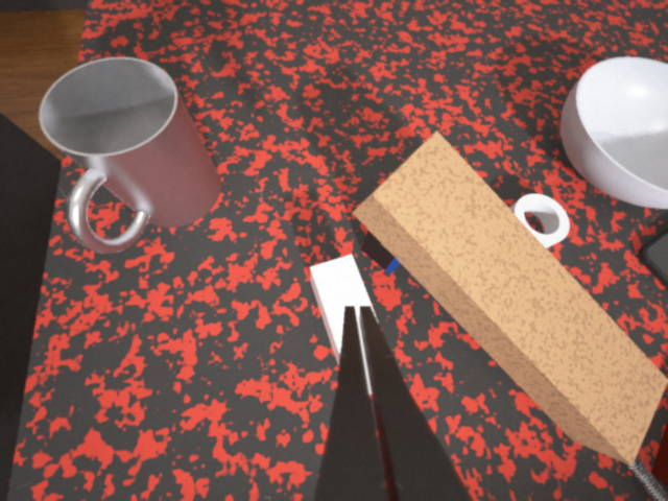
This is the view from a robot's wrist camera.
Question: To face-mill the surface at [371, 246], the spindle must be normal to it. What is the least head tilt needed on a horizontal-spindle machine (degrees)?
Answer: 0 degrees

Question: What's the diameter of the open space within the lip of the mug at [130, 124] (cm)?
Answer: 7.5 cm

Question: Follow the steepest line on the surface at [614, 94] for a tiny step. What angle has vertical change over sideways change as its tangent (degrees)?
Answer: 51 degrees

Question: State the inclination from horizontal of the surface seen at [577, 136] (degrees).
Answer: 83 degrees

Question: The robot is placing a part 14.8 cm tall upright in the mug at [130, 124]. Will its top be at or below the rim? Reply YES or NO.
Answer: NO

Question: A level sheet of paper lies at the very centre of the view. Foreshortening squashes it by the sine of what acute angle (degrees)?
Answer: 69 degrees

